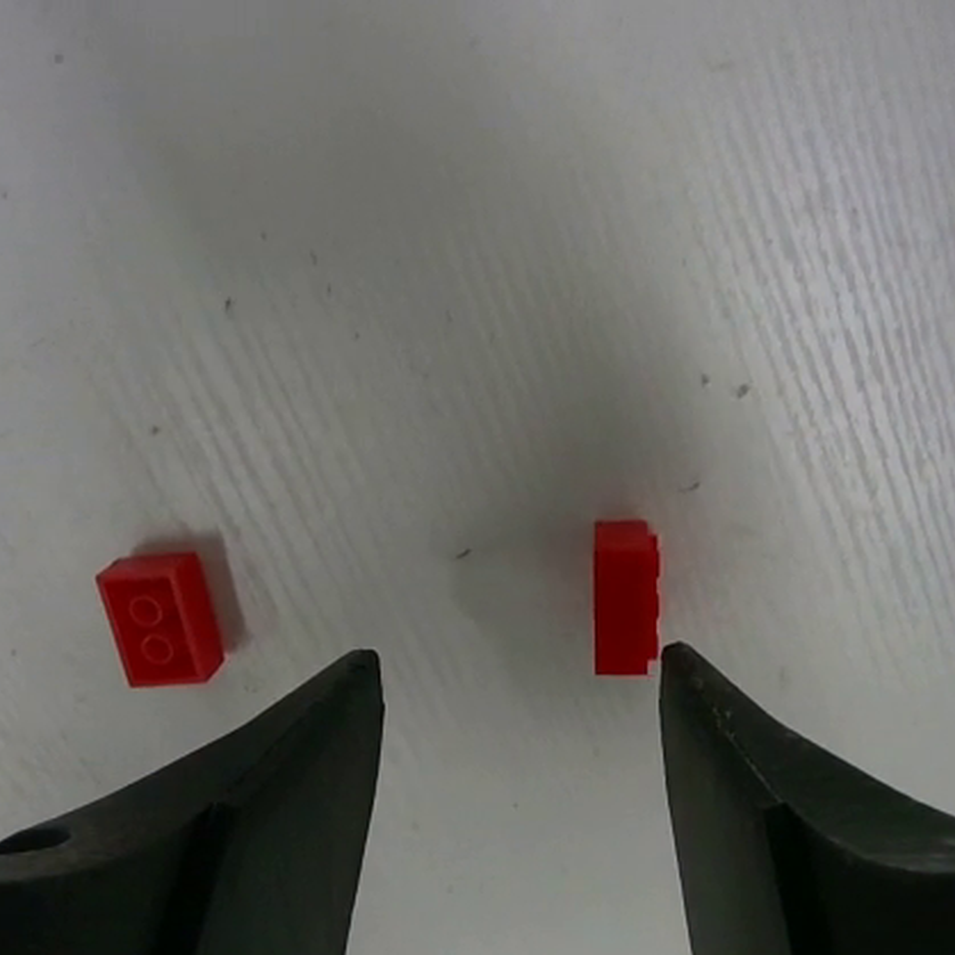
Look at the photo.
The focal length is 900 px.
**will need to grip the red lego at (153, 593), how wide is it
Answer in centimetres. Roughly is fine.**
2 centimetres.

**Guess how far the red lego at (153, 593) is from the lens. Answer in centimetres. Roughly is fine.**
17 centimetres.

